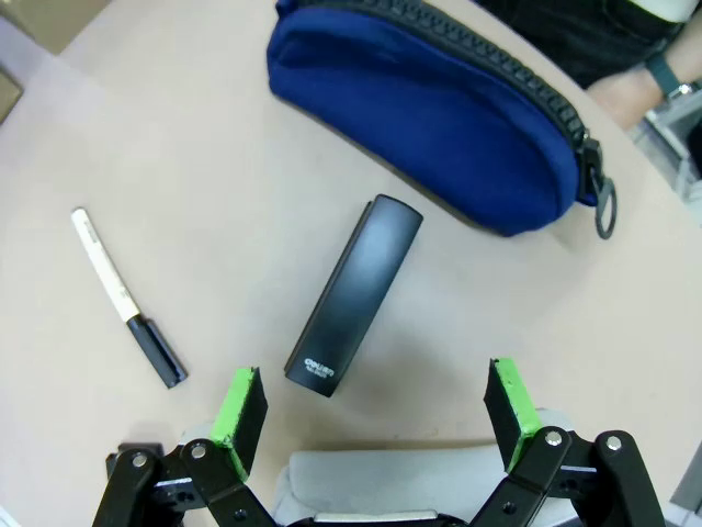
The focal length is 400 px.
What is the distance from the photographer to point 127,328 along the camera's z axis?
22.9 cm

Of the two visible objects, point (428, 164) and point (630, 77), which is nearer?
point (428, 164)

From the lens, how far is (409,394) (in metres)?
0.246

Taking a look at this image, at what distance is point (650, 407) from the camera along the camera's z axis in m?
0.268

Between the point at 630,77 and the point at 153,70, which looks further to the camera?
the point at 630,77

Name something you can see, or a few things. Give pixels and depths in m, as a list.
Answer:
- black stapler (358,294): 0.206 m
- white black-capped marker (126,296): 0.226 m
- navy zip pouch (428,109): 0.218 m

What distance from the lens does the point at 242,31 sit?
25.6 cm

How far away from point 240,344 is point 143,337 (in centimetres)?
6.2

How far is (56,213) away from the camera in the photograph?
22.8 cm

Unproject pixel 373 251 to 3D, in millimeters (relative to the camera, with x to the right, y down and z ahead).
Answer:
(12, -11, 206)

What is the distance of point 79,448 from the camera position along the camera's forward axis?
21.6cm

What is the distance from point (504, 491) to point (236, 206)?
22.0 cm

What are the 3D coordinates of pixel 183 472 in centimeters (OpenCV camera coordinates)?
(-4.2, 5.0, 8.6)

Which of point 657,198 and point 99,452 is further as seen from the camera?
point 657,198

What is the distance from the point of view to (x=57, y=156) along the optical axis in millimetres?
231

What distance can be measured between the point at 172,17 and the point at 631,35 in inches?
16.61

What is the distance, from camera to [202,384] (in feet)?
0.760

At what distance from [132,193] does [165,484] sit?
0.212 m
